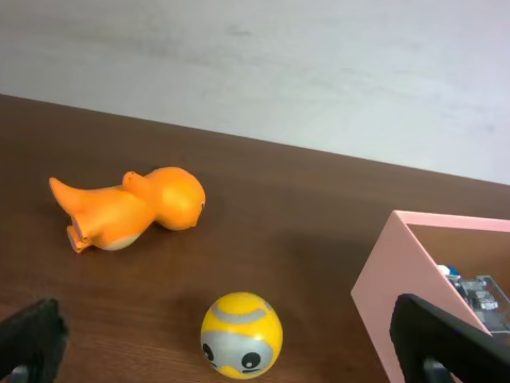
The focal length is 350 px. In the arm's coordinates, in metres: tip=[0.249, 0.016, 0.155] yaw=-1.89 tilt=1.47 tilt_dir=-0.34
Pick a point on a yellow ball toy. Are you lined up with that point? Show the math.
Yellow ball toy: pixel (241, 334)
Going straight down, the gripper lands: below the picture
Gap right in the picture ≈ 0.026 m
Gap up in the picture ≈ 0.078 m
Picture right, in the arm's axes = (cos(yaw), sin(yaw)) = (cos(-1.89), sin(-1.89)) = (-0.314, -0.949)
Picture up, in the arm's axes = (-sin(yaw), cos(yaw)) = (0.949, -0.314)
Move = gap right × picture right + gap up × picture up = 0.026 × (-0.314, -0.949) + 0.078 × (0.949, -0.314) = (0.066, -0.049) m
Goal = tip + move = (0.249, 0.016) + (0.066, -0.049) = (0.315, -0.033) m
Length of the move = √(0.066² + (-0.049)²) = 0.082 m
Lined up (within 0.02 m)? 0.082 ≥ 0.02, so no
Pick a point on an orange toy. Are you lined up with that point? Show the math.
Orange toy: pixel (114, 212)
Going straight down, the gripper lands: below the picture
Gap right in the picture ≈ -0.087 m
Gap up in the picture ≈ 0.187 m
Picture right, in the arm's axes = (cos(yaw), sin(yaw)) = (cos(-1.89), sin(-1.89)) = (-0.314, -0.949)
Picture up, in the arm's axes = (-sin(yaw), cos(yaw)) = (0.949, -0.314)
Move = gap right × picture right + gap up × picture up = -0.087 × (-0.314, -0.949) + 0.187 × (0.949, -0.314) = (0.205, 0.024) m
Goal = tip + move = (0.249, 0.016) + (0.205, 0.024) = (0.454, 0.040) m
Length of the move = √(0.205² + 0.024²) = 0.206 m
Lined up (within 0.02 m)? 0.206 ≥ 0.02, so no
